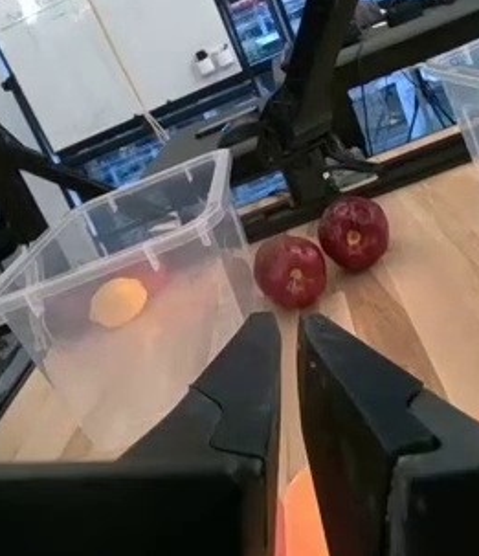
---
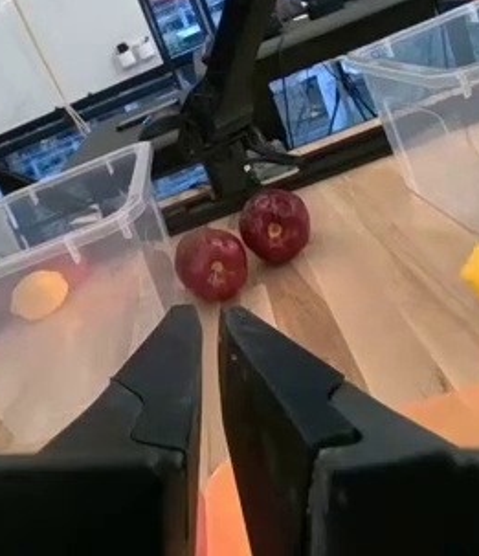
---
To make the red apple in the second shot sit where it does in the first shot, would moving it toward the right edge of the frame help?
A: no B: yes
B
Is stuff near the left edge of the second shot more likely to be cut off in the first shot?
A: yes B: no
B
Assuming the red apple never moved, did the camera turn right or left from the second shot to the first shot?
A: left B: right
A
